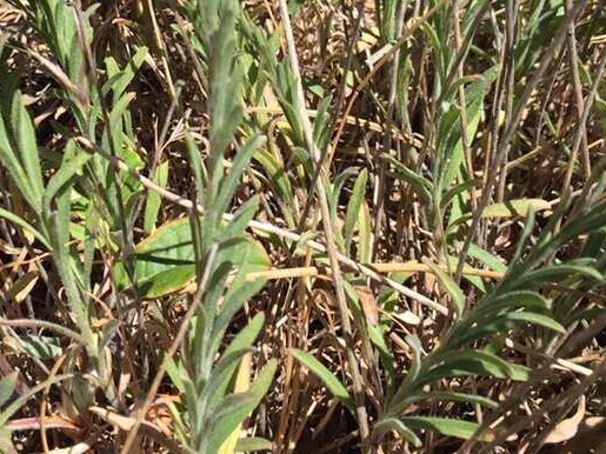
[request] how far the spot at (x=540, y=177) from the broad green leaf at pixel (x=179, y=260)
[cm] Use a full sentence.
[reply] The straight-line distance between the spot at (x=540, y=177) and the broad green leaf at pixel (x=179, y=260) is 10.3 cm.
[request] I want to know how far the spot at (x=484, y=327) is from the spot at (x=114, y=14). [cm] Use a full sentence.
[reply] The estimated distance from the spot at (x=114, y=14) to the spot at (x=484, y=327) is 16.1 cm.
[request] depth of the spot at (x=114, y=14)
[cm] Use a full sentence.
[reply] From where the picture was taken, the spot at (x=114, y=14) is about 45.0 cm away.
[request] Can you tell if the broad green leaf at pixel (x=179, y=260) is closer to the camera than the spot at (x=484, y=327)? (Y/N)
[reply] N
